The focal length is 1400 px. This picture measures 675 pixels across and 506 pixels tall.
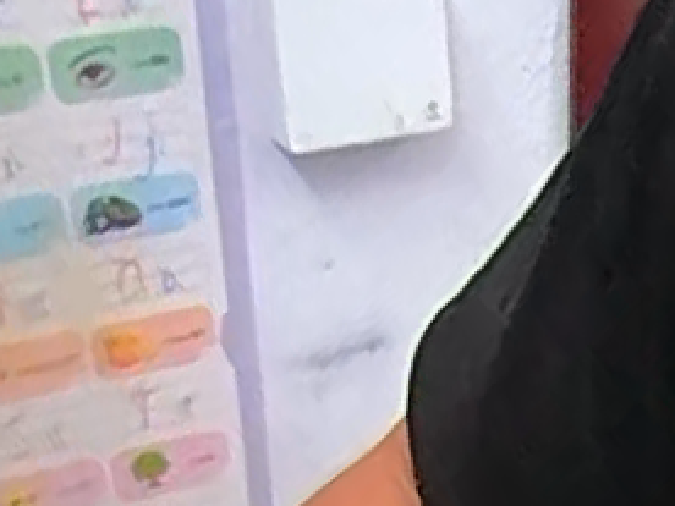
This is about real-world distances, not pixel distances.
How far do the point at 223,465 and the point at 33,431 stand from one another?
0.340ft

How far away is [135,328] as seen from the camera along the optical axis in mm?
712

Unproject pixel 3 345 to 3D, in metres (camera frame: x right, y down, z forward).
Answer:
(-0.161, 0.045, 0.690)

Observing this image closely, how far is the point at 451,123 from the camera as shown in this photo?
701mm

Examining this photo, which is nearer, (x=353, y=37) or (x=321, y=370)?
(x=353, y=37)

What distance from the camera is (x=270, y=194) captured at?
0.705 m

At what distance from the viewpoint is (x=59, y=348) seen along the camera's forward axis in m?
0.701

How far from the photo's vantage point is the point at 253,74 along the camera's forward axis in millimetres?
694

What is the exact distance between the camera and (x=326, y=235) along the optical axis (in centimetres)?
71.6

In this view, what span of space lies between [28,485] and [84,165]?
0.166 m

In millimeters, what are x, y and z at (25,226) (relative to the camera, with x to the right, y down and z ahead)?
(-148, -13, 675)

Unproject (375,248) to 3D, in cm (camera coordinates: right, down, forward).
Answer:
(2.0, -0.3, 72.3)

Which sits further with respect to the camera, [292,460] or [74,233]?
[292,460]

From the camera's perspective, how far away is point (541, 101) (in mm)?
732

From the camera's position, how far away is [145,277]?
709 mm

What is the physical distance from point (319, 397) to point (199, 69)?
0.187 meters

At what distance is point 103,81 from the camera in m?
0.678

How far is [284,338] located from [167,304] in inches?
2.48

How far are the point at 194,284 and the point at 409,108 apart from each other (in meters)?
0.143

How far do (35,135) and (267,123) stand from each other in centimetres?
11.2

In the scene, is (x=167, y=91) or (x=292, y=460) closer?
(x=167, y=91)
